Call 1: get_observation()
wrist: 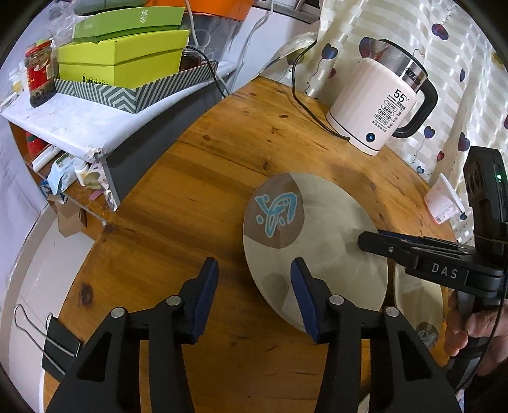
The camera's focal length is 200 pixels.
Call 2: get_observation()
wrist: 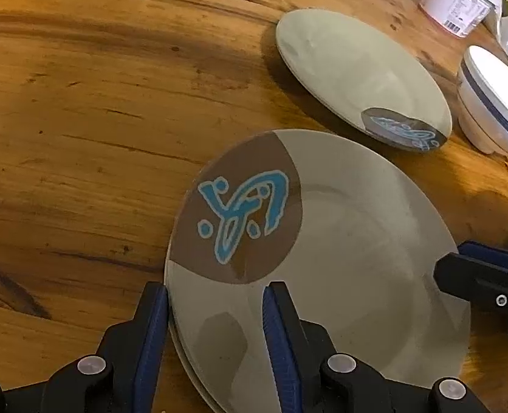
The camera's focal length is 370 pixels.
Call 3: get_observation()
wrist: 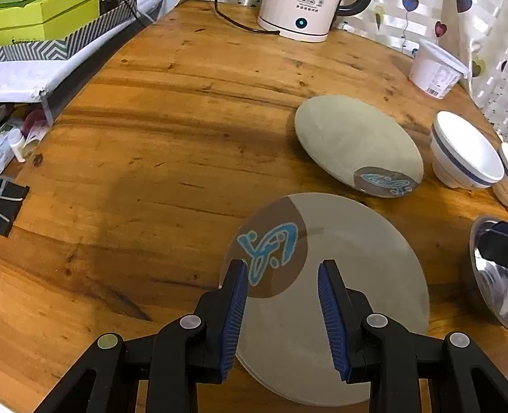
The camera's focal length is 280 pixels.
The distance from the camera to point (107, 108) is 10.2 in.
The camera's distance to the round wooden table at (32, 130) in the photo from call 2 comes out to 6.3 in.
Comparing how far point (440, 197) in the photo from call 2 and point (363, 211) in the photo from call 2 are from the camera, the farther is point (440, 197) in the photo from call 2.
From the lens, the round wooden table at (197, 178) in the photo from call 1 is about 6.6 in away.
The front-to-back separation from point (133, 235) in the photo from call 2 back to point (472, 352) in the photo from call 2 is 1.1 in.
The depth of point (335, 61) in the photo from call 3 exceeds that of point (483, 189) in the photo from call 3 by 4.6 in.
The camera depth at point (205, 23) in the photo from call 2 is 9.8 in.
